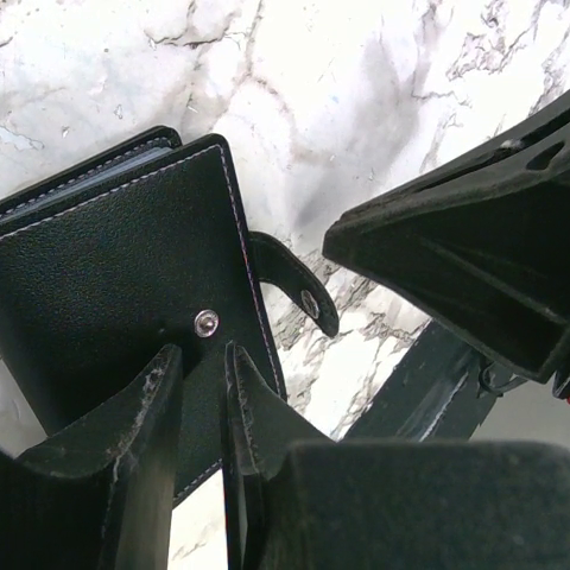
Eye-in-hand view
Forward distance along the gripper's axis, fingertips to the card holder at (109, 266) in centimetres?
About 0.9 cm, forward only.
Estimate how far the metal snap stud at (207, 320) sits to the left or right of the gripper tips. Use centimetres.
Something like 0.1 cm right.
Give the lateral move that would center the gripper on the card holder. Use centimetres.
I'd say 2.3 cm left.
I need the approach-axis distance from the fingertips to the metal snap stud at (207, 320). Use centimetres.
1.2 cm more.
